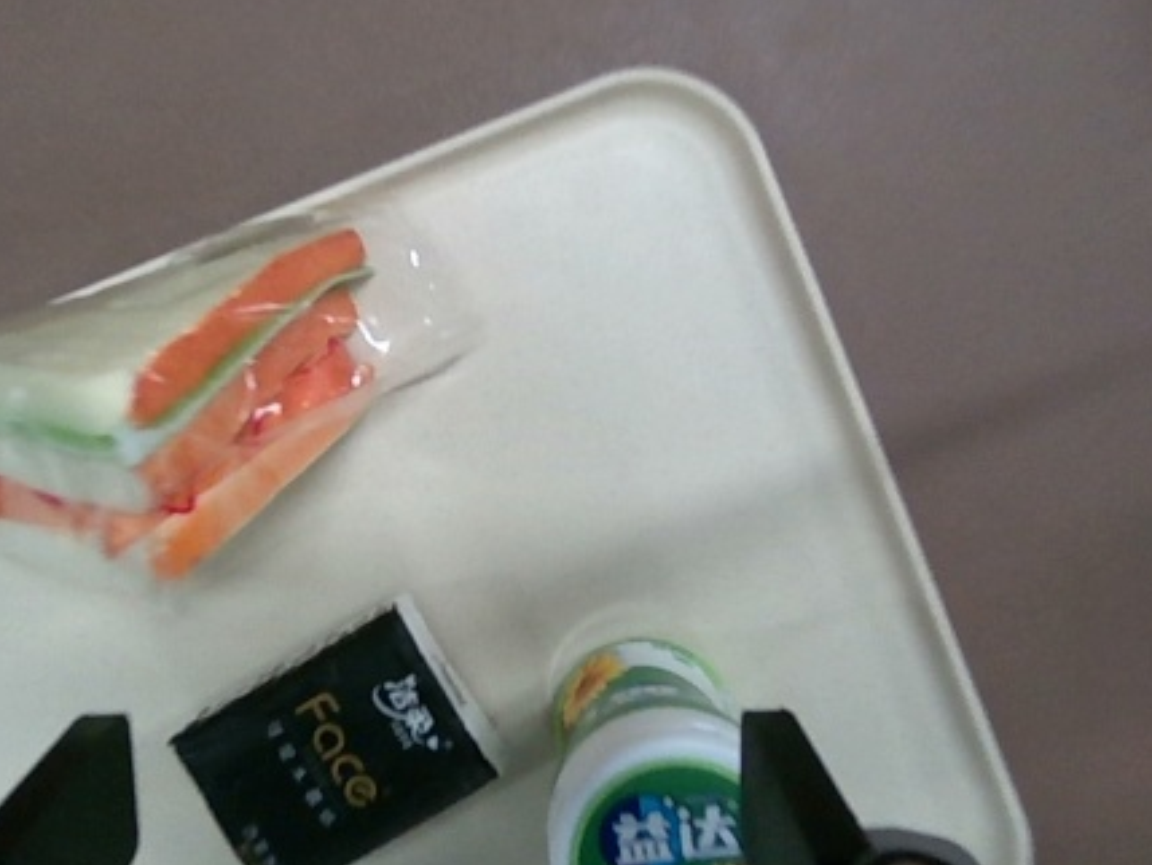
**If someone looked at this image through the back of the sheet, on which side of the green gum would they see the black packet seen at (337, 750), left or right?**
Right

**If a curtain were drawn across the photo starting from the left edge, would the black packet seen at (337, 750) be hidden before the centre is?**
Yes

